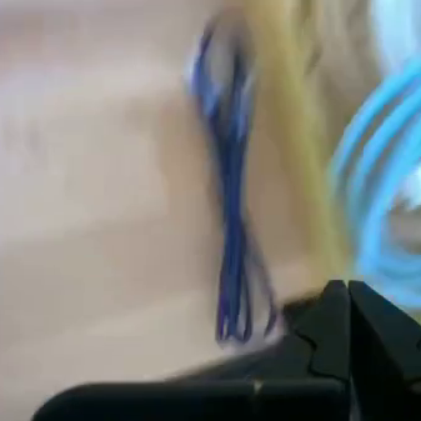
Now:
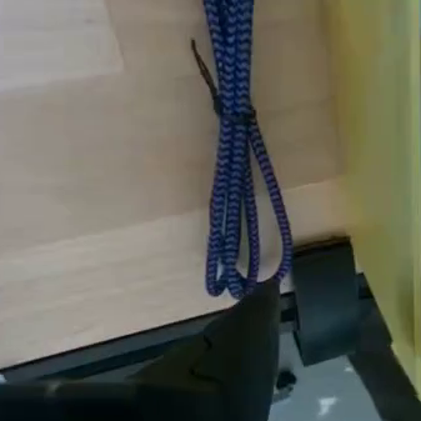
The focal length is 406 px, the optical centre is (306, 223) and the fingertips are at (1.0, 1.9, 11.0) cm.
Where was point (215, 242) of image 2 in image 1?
[220, 309]
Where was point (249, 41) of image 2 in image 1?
[240, 174]
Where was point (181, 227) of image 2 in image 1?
[197, 301]
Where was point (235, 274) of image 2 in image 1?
[234, 330]
